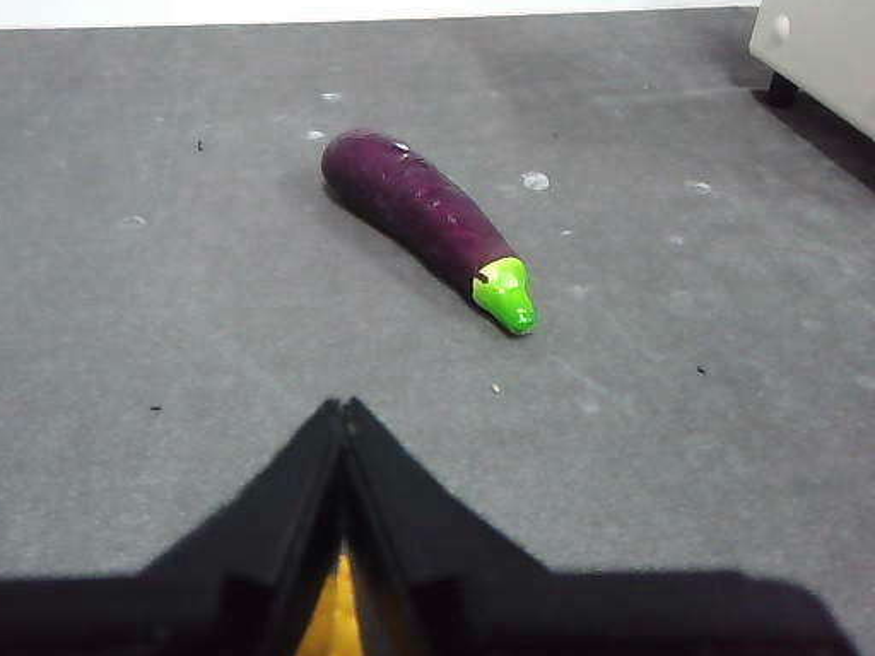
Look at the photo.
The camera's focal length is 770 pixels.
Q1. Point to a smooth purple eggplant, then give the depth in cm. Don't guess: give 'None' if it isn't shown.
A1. <422, 214>, 37 cm

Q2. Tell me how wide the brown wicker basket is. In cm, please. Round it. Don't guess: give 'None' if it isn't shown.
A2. None

